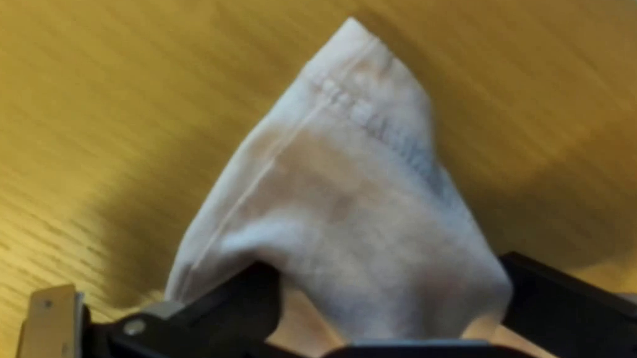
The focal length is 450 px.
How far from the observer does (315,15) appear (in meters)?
0.119

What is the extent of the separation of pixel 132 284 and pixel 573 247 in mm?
138

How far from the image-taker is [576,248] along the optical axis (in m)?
0.149

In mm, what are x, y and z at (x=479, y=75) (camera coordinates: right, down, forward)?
(44, -28, 129)

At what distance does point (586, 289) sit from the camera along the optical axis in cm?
12.0

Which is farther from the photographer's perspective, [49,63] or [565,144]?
[565,144]

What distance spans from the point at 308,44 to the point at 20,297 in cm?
11.0

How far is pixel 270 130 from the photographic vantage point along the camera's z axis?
122 millimetres

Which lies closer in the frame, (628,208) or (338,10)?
(338,10)

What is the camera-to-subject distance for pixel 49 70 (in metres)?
0.113

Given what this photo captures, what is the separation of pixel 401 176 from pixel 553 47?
55mm

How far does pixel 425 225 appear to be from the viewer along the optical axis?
130mm

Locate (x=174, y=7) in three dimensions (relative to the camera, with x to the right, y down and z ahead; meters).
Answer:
(-0.037, -0.044, 0.115)

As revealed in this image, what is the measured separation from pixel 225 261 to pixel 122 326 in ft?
0.119

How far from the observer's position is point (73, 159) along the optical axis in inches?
4.77

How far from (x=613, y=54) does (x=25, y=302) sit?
18.3 centimetres

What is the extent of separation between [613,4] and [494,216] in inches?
2.58

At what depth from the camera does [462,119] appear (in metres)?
0.132

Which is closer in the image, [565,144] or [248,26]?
[248,26]

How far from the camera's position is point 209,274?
4.99 inches

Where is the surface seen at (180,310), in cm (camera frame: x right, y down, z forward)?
(-3.4, 3.2, 10.8)
